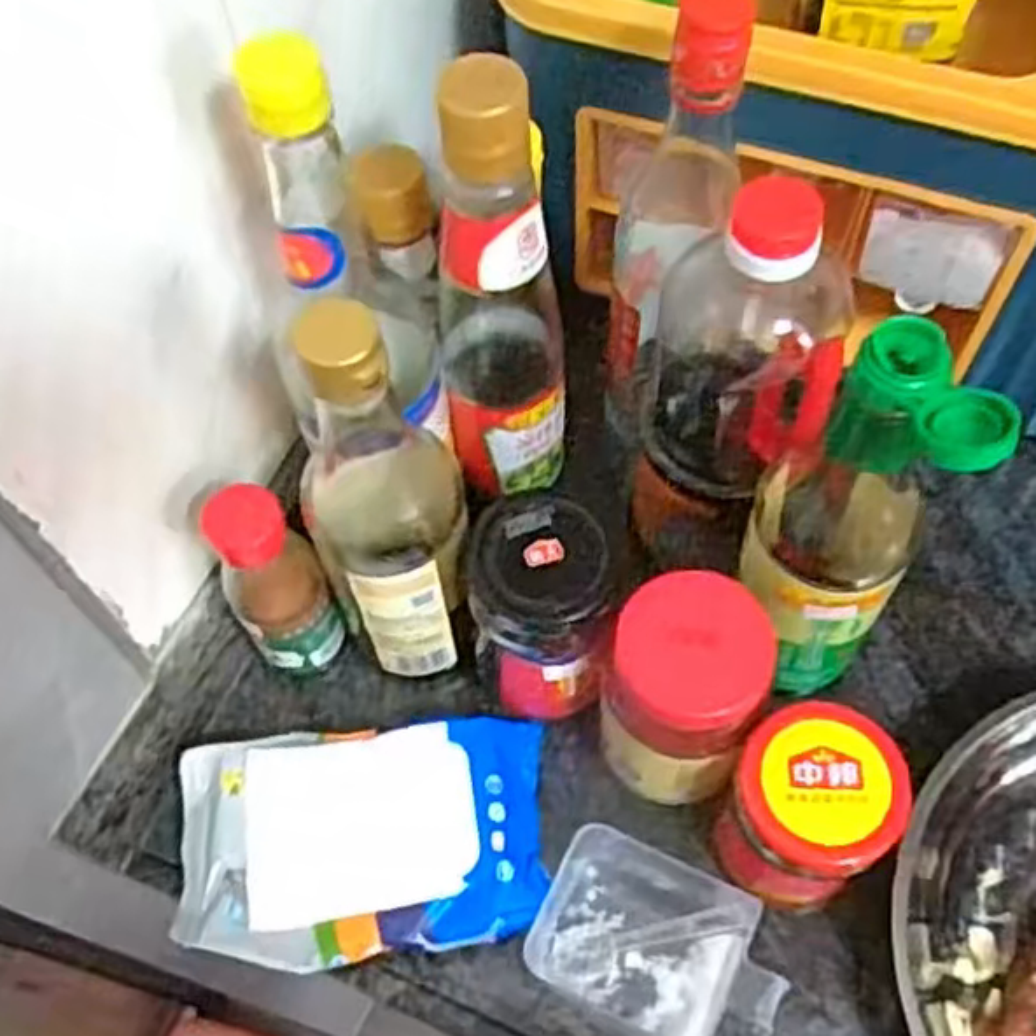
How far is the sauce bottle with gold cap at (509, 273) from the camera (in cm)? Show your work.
Endpoints: (484, 53), (510, 493)
Actual size ≈ 19.7 cm
Apparent size = √((510 - 484)² + (493 - 53)²) = 441 px
Focal length ≈ 1090 px
Depth = focal length · actual size / apparent size = 1090 · 19.7 / 441 = 48.7 cm
